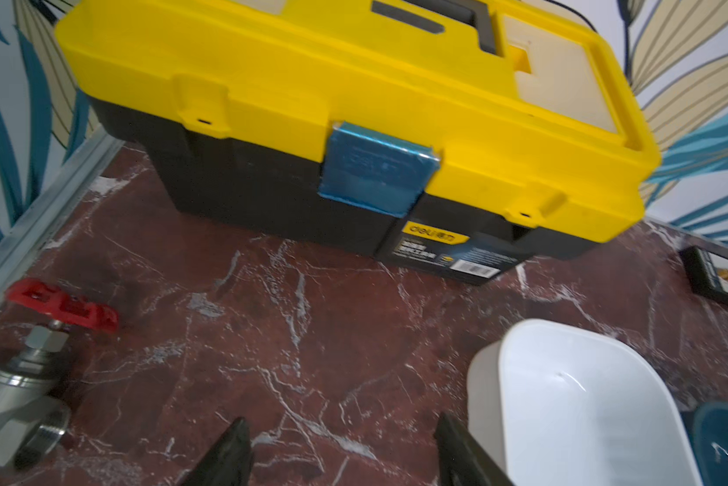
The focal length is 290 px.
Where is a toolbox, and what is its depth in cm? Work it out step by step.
Location: (433, 135)
Edges: (139, 141), (654, 141)
Apparent size = 654 - 139 = 515 px
Actual size: about 32.2 cm
Depth = focal length * actual size / apparent size = 290 * 32.2 / 515 = 18.1 cm
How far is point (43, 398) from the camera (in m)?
0.188
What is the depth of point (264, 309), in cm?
26.7
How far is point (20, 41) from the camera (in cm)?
26.2
